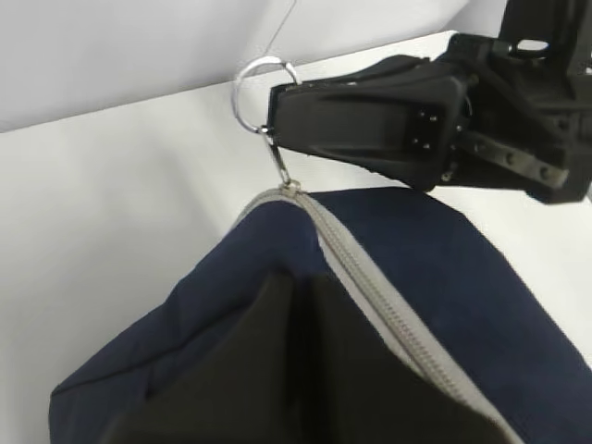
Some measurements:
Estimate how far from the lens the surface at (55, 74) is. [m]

Looks like 0.345 metres.

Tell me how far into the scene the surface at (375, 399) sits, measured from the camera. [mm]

It's about 65 millimetres away.

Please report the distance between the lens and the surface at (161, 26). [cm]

Roughly 38.1 centimetres from the viewpoint.

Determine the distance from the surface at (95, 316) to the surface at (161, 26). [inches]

Looks like 9.3 inches.

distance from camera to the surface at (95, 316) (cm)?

About 30.1 centimetres.

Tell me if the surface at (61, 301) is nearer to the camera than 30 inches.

yes

